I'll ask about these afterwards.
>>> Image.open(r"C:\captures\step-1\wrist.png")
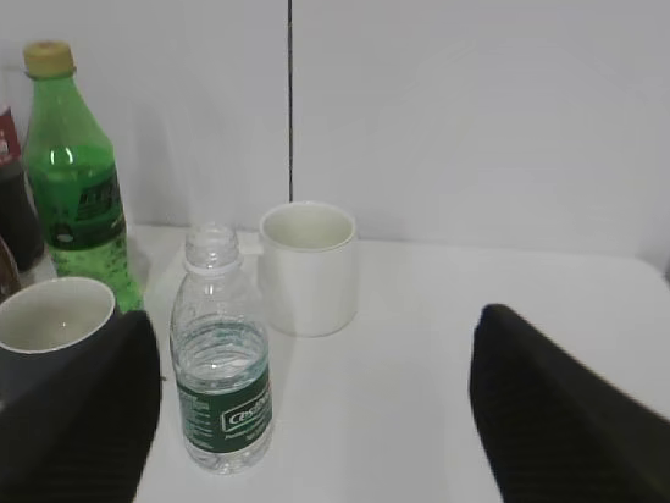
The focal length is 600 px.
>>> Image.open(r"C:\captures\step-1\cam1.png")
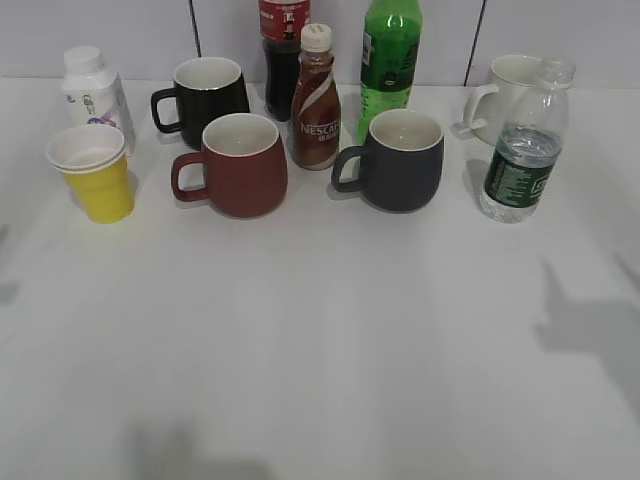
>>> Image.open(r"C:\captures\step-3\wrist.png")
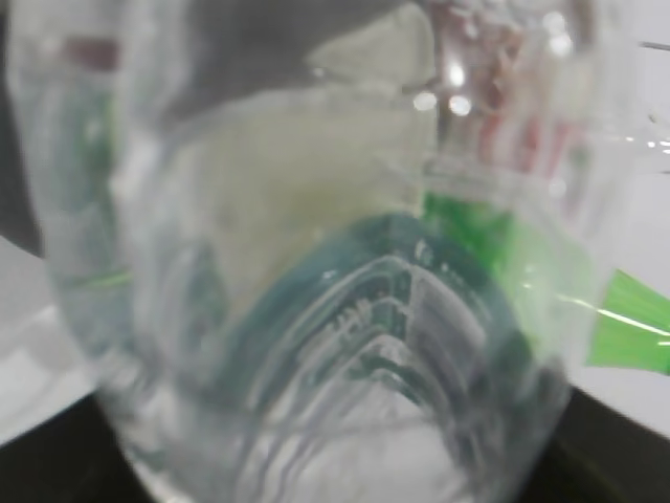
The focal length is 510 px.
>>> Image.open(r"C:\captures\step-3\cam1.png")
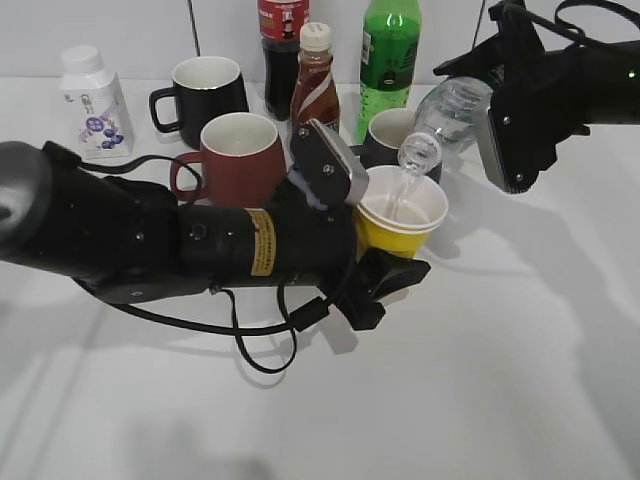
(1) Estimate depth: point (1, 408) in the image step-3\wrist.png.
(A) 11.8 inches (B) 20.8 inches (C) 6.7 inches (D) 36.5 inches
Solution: (C)
